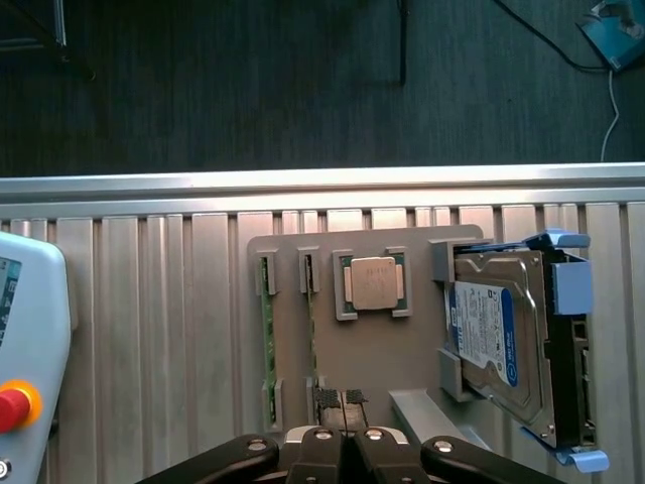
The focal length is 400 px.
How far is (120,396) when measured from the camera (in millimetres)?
342

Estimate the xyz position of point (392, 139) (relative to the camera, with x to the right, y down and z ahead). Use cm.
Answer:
(22.0, -33.2, 123.0)

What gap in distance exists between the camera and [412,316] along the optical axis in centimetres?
34.7

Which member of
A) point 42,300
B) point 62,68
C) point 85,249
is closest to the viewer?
point 42,300

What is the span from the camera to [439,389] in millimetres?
346

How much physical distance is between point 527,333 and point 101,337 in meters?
0.33

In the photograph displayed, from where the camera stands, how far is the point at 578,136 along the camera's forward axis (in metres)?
1.27

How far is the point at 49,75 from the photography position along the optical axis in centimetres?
118.6

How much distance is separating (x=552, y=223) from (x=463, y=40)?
113.3 centimetres

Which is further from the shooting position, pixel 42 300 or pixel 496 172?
pixel 496 172

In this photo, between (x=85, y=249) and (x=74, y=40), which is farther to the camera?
(x=74, y=40)

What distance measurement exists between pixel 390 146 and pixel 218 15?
67.4 centimetres

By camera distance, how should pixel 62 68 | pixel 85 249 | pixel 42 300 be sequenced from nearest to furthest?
pixel 42 300 → pixel 85 249 → pixel 62 68

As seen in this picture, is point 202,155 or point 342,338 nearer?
point 342,338

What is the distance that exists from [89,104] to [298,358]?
3.961 ft

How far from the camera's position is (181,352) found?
346 millimetres

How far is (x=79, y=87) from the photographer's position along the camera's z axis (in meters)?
1.19

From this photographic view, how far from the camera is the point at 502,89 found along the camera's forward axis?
1.26m

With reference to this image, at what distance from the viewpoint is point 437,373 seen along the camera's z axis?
13.63 inches

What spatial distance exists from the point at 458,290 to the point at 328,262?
0.11 m

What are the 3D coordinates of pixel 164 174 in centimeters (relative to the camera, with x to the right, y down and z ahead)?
(-14.0, -6.4, 35.2)

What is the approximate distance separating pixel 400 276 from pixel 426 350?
0.07 metres

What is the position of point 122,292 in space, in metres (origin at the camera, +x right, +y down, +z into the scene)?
(-0.175, 0.041, 0.346)
